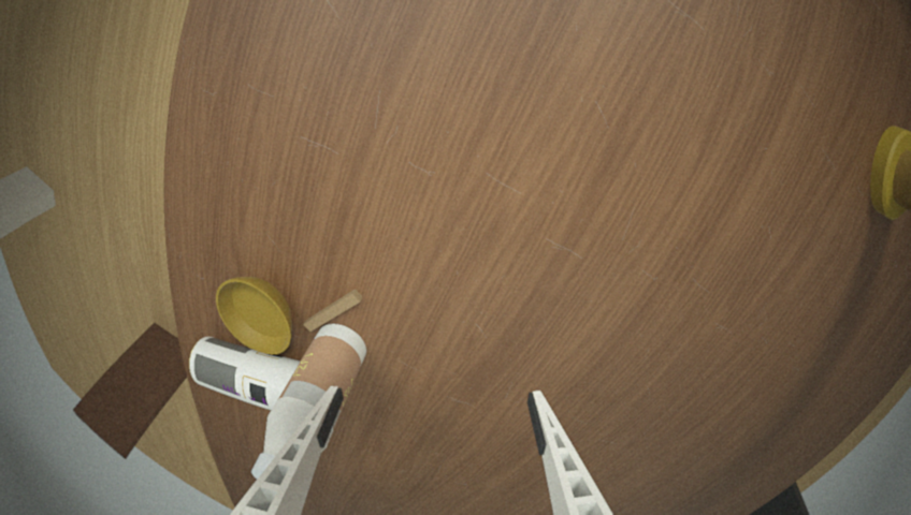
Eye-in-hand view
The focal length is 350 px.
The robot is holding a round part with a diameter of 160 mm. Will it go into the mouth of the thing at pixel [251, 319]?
No

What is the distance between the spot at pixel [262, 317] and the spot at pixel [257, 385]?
62 mm

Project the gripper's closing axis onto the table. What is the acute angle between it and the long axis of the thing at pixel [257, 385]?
4°

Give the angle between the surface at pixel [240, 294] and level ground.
0°

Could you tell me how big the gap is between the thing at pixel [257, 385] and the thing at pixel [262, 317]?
5 mm

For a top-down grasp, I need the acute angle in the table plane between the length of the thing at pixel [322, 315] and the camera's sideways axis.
35°

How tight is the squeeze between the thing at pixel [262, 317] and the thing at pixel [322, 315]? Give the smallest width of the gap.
10 mm

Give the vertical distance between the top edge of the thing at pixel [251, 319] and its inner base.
15 mm

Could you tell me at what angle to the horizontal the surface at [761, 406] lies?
0°

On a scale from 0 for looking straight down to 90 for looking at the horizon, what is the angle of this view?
28°

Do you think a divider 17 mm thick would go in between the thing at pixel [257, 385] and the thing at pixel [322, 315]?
Yes

